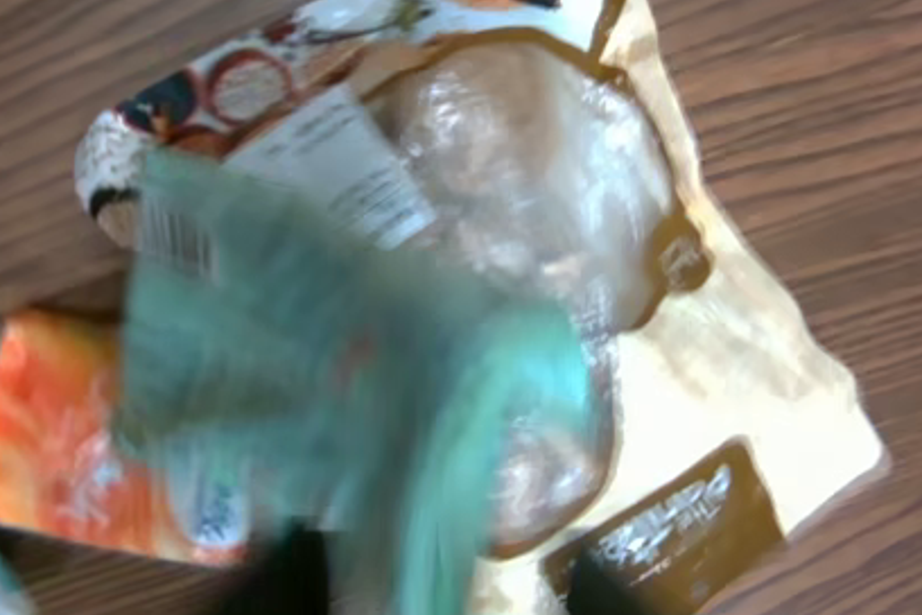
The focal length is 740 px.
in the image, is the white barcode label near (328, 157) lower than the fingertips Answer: no
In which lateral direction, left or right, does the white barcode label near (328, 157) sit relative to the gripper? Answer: left
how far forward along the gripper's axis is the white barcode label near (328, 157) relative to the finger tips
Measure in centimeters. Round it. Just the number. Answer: 10
